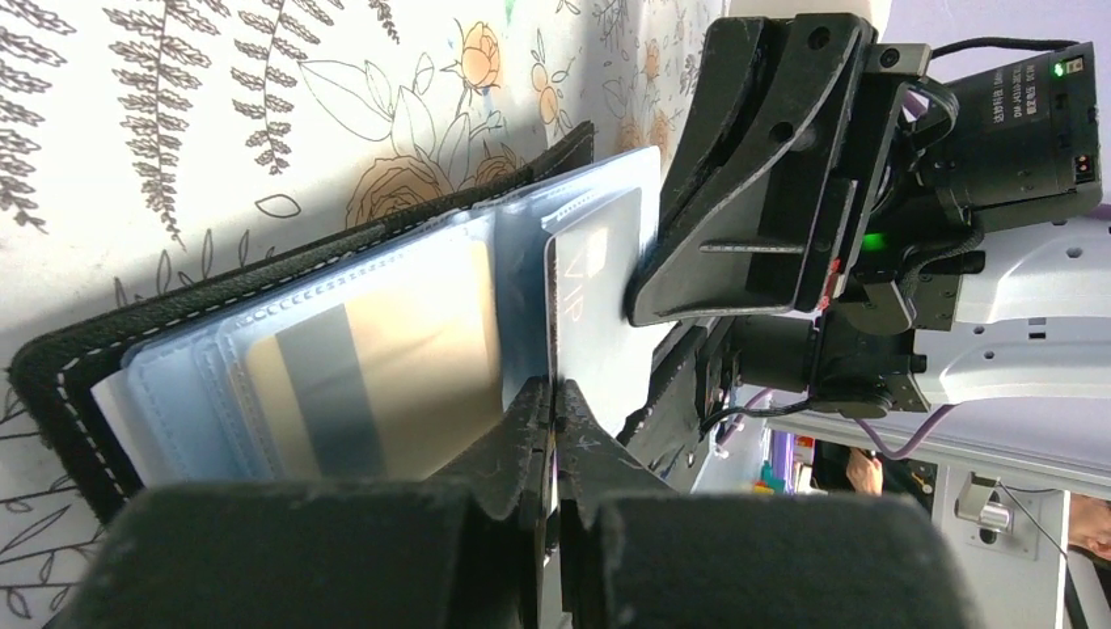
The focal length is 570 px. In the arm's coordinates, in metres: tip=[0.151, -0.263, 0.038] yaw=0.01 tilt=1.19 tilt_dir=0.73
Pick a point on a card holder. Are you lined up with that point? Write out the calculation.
Card holder: pixel (59, 366)
Going straight down, the gripper lands at: (456, 374)
Error right in the picture: about -0.092 m
Error up in the picture: about 0.028 m
Picture right, in the arm's axes = (cos(yaw), sin(yaw)) = (cos(0.01), sin(0.01)) = (1.000, 0.010)
Picture up, in the arm's axes = (-sin(yaw), cos(yaw)) = (-0.010, 1.000)
Move = error right * picture right + error up * picture up = -0.092 * (1.000, 0.010) + 0.028 * (-0.010, 1.000) = (-0.092, 0.027) m
Goal = tip + move = (0.151, -0.263) + (-0.092, 0.027) = (0.059, -0.236) m
Distance to move = sqrt((-0.092)^2 + 0.027^2) = 0.096 m
Lined up (within 0.02 m)? 0.096 >= 0.02, so no
